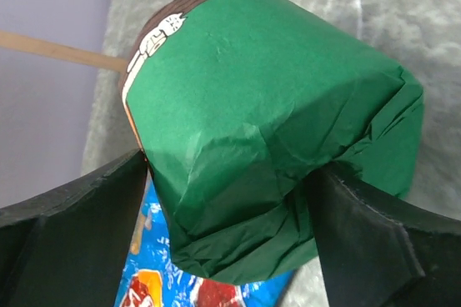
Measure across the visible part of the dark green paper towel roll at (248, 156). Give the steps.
Real span ≈ 10.9 cm
Endpoints: (185, 270), (324, 21)
Span in pixels = sqrt((324 - 185)^2 + (270 - 21)^2) = 285 px
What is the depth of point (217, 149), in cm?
10.3
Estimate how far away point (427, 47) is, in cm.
16.0
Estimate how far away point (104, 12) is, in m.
0.650
